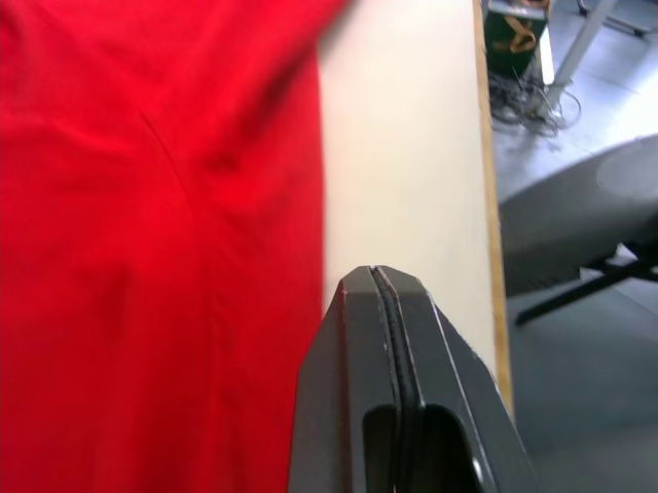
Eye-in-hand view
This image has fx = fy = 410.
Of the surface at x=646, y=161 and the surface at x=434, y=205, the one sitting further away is the surface at x=646, y=161.
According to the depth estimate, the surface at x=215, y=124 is 16.6 cm from the camera.
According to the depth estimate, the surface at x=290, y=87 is 18.2 cm from the camera.
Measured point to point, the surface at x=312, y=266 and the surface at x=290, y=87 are 9.4 cm apart.
